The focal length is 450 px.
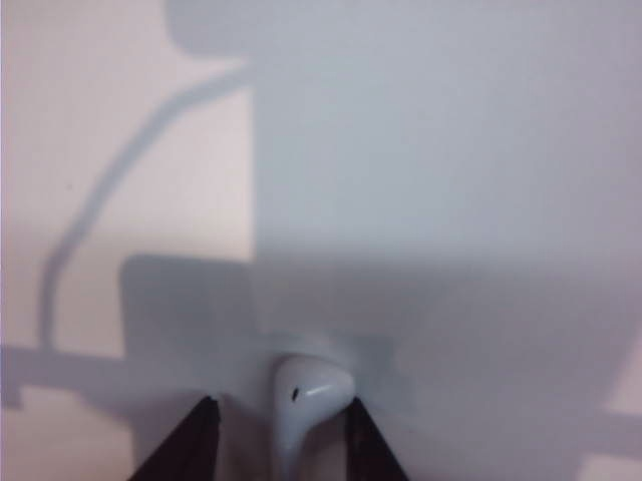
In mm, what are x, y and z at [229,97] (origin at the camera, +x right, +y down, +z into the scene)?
(-19, -28, 91)

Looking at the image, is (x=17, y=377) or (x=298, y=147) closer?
(x=298, y=147)

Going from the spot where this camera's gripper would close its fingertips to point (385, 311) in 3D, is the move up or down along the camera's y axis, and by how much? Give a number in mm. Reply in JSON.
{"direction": "up", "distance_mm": 22}

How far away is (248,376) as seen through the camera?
0.106m

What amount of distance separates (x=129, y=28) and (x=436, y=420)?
104mm

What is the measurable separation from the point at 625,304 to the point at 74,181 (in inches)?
4.58

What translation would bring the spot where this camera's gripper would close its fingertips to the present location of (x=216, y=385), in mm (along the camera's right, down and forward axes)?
(-17, -3, 12)

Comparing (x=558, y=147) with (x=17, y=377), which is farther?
(x=17, y=377)

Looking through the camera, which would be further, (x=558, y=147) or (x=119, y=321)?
(x=119, y=321)

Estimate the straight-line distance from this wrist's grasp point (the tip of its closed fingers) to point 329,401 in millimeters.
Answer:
12

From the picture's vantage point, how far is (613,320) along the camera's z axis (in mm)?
90

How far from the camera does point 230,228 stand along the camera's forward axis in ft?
0.320

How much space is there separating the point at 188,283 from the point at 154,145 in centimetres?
3.0

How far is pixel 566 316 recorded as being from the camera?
9.1 cm

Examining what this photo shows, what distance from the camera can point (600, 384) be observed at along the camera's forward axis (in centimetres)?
9.4

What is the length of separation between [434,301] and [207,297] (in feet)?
0.163

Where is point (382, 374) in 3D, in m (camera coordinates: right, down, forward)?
(0.012, 0.030, 0.100)

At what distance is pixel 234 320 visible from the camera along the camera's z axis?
0.337 feet

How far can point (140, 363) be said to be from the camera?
4.29 inches

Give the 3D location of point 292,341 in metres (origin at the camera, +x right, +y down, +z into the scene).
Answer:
(-0.008, 0.023, 0.102)

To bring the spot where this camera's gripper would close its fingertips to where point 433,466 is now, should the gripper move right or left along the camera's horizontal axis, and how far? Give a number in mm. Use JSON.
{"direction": "right", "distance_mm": 33}

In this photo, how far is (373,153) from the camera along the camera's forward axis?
0.089m

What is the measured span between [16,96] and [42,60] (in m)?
0.010

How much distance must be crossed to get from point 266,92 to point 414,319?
5.5 cm

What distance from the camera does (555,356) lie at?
9.4 centimetres
